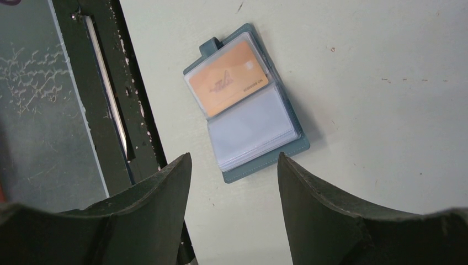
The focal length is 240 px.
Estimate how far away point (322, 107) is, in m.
0.252
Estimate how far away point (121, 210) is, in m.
0.067
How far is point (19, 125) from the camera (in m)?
0.474
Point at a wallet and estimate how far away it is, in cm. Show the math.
Pixel: (234, 83)
Opposite edges: (213, 38), (268, 165)
Size in the image = sqrt((268 - 213)**2 + (165 - 38)**2) = 138 px
Real size ~ 15.7 cm
Distance = focal length * real size / size in the image = 240 * 15.7 / 138 = 27.3 cm
